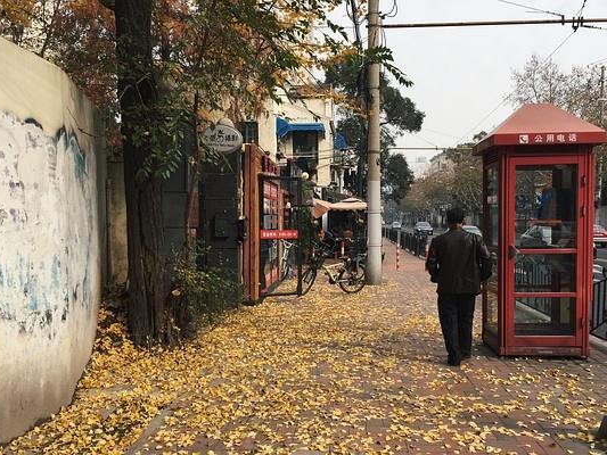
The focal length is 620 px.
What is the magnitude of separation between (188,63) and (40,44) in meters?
6.69

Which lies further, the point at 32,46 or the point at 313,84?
the point at 313,84

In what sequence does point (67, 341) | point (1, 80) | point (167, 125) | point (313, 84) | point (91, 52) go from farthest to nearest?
point (313, 84) > point (91, 52) > point (167, 125) > point (67, 341) > point (1, 80)

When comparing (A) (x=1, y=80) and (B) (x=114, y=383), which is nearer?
(A) (x=1, y=80)

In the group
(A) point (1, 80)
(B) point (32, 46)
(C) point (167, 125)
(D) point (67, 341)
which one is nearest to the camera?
(A) point (1, 80)

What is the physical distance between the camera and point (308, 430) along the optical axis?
4680 mm

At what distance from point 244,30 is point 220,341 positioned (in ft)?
13.3

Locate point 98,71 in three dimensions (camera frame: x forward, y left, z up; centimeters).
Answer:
(801, 262, 200)

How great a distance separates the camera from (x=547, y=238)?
680 centimetres

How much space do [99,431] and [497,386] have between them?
3549 mm

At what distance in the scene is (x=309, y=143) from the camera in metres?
38.9

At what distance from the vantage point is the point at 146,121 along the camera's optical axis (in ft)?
22.5

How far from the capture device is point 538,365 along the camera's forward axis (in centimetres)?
665

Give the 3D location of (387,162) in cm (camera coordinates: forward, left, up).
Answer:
(5850, -792, 616)

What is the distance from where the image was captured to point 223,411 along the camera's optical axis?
5.16 meters

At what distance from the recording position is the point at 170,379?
20.0 ft

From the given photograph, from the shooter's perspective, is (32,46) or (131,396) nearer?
(131,396)

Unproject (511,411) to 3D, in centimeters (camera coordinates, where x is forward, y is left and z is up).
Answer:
(512, -172, -152)

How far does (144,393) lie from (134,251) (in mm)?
1870

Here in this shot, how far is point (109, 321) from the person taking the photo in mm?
7097

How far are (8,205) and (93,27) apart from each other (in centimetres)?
907

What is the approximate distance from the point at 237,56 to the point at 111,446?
15.6ft

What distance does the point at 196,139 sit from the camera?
300 inches
